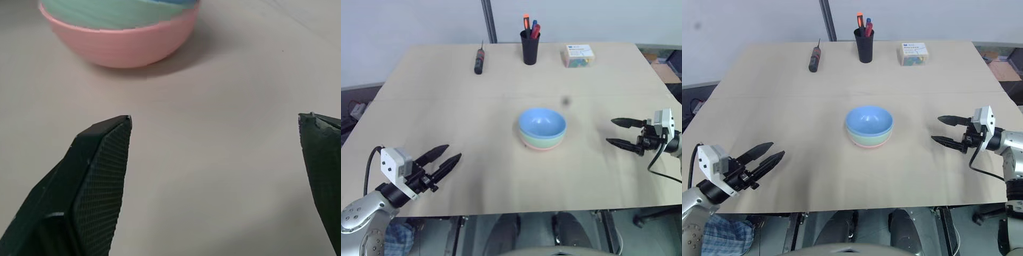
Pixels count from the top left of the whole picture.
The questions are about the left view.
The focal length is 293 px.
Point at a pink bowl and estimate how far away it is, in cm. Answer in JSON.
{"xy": [121, 40], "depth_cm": 20.2}
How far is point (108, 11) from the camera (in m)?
0.19
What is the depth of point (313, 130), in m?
0.09
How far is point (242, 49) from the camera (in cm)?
29.0
